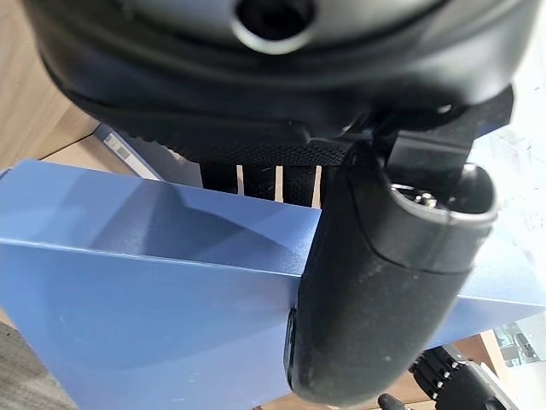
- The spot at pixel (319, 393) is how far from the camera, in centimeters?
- 9.6 centimeters.
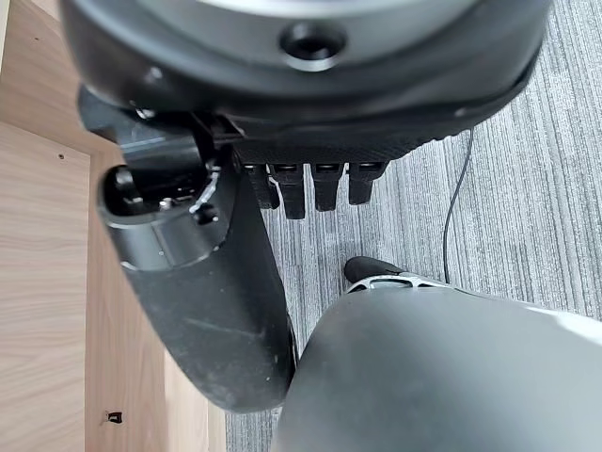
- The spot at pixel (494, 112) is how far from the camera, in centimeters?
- 6.0 centimeters.
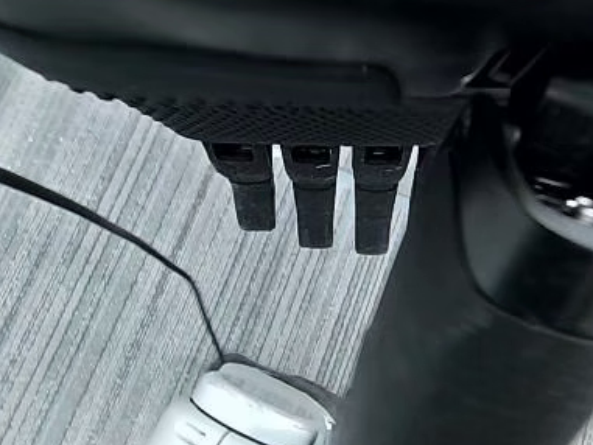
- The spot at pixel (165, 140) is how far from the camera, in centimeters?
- 60.9 centimeters.
